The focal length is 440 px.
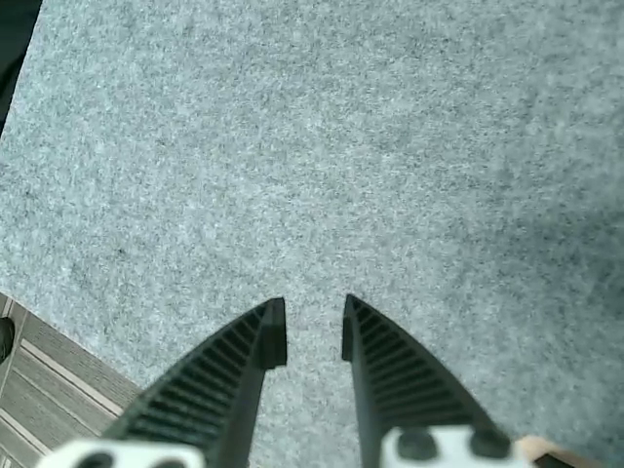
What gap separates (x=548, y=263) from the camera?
0.683 feet

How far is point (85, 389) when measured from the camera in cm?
120.6

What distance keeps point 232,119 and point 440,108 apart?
0.420 feet

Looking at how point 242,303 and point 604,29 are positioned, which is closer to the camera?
point 604,29

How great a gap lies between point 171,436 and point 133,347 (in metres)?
0.24

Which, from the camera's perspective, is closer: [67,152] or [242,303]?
[242,303]

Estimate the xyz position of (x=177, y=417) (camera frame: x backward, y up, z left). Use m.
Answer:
(-0.085, -0.035, 0.026)

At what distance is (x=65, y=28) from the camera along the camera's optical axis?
346mm

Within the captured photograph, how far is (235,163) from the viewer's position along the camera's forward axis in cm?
27.8

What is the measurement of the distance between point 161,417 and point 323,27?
23.9 centimetres

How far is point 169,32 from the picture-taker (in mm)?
306

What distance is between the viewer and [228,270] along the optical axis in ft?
0.90

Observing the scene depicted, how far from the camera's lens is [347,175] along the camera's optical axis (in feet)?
0.82

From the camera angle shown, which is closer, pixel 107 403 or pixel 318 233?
pixel 318 233

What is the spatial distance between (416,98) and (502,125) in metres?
0.05

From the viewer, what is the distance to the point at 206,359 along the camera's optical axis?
0.10 metres

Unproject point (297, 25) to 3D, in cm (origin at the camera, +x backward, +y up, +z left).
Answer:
(-26.8, 12.7, 0.7)

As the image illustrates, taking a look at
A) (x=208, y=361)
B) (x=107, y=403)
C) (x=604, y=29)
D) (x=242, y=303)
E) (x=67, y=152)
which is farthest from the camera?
(x=107, y=403)

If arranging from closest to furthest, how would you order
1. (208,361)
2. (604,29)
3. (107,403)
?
(208,361), (604,29), (107,403)

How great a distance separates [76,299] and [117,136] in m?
0.12

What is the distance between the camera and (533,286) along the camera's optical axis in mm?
209

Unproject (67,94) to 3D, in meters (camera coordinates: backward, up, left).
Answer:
(-0.340, 0.109, 0.187)

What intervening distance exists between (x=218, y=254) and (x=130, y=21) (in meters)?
0.19
